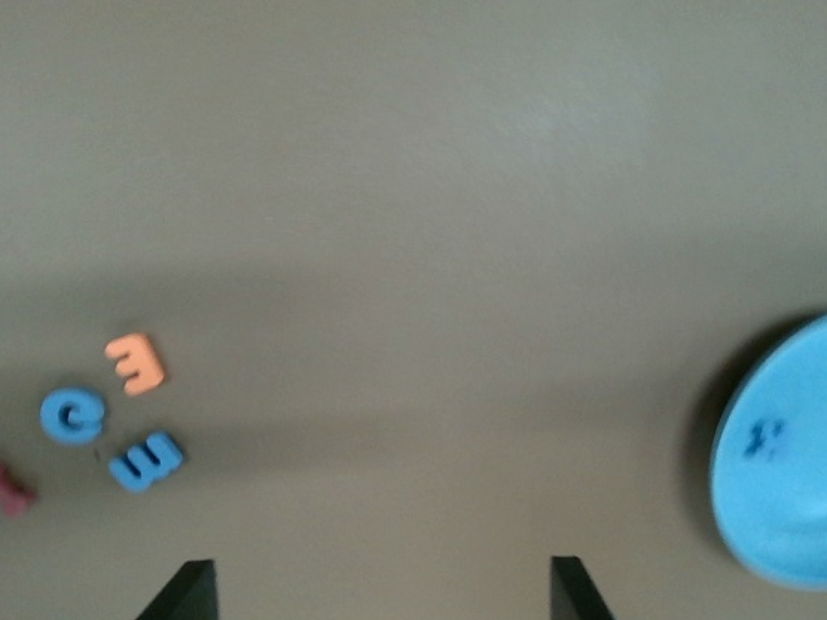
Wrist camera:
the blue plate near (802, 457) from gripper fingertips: 358 mm
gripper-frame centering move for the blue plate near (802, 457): right: 276 mm; down: 34 mm
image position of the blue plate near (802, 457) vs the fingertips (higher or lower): higher
